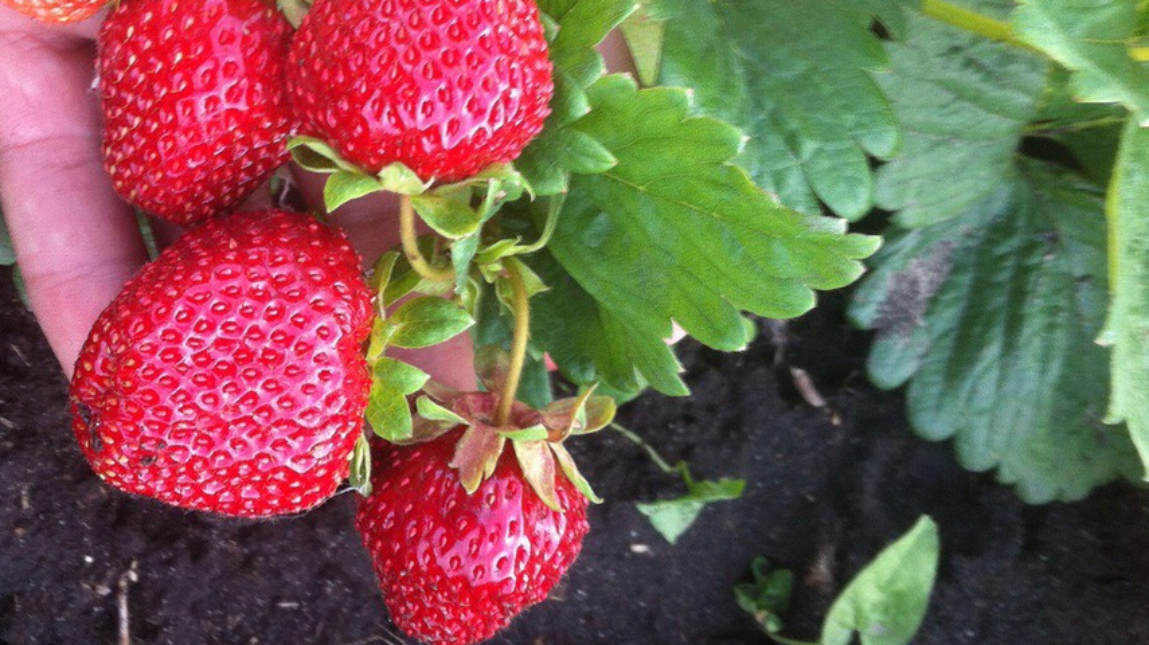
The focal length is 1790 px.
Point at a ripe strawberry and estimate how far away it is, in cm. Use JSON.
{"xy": [230, 368], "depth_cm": 20.9}
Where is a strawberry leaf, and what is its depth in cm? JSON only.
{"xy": [794, 10], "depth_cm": 23.8}
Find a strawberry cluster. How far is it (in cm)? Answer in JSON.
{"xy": [286, 282], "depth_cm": 21.1}
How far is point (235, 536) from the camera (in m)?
0.287
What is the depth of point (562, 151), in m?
0.217
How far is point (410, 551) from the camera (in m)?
0.227
